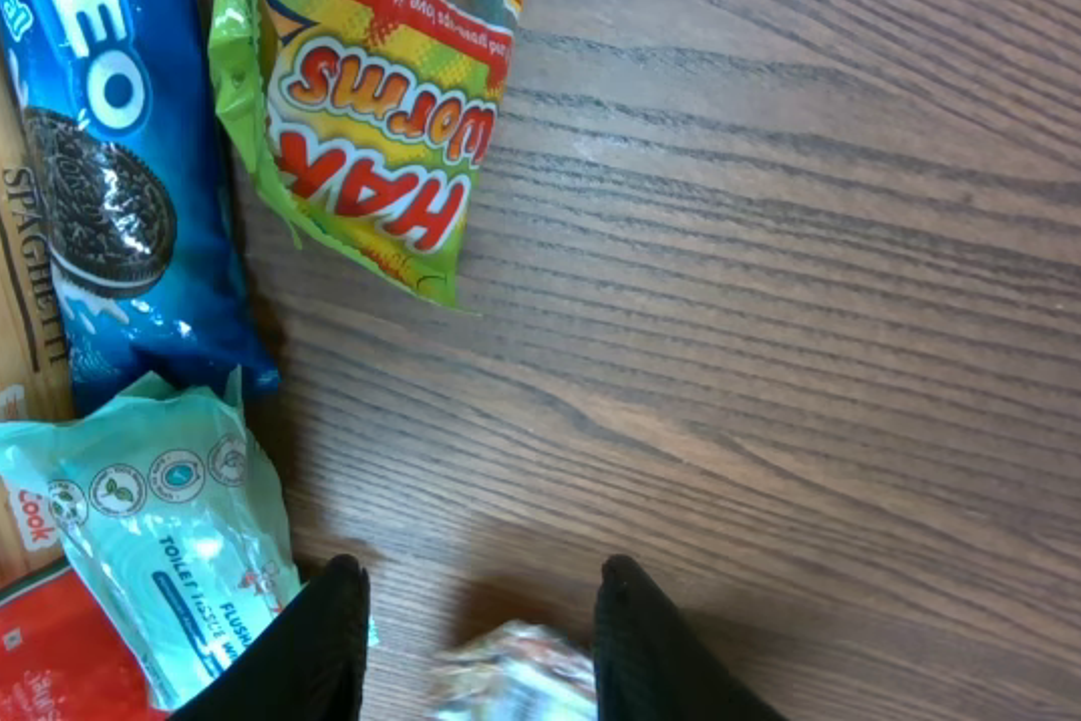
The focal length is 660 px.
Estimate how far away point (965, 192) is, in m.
0.210
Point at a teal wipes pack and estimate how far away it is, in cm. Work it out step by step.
Position in the image: (156, 478)
Endpoints: (73, 563), (246, 432)
Span in the image = √((246 − 73)² + (563 − 432)²) = 217 px
Real span ≈ 5.8 cm
Depth = focal length × real span ÷ span in the image = 660 × 5.8 ÷ 217 = 17.6 cm
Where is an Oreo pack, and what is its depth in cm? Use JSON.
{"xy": [101, 53], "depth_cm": 15.0}
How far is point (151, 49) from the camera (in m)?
0.157
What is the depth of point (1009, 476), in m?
0.247
